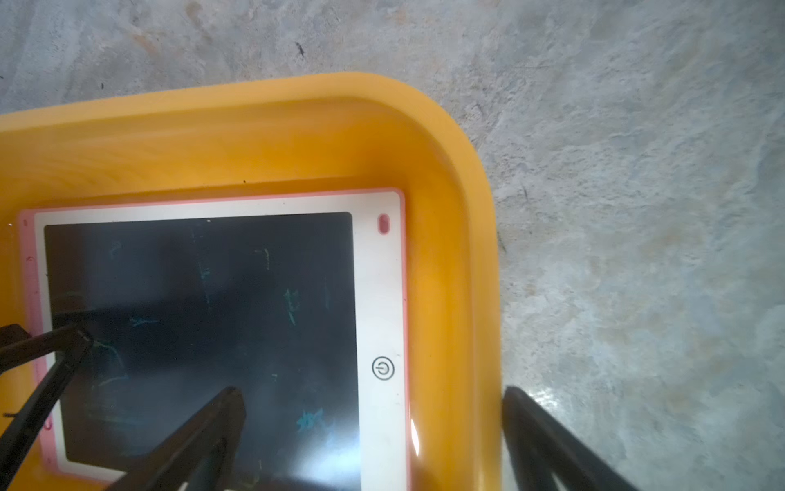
- whats the distance gripper tips -> the tablet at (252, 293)
Options: 0.168 m | 0.273 m | 0.103 m | 0.444 m
- 0.103 m
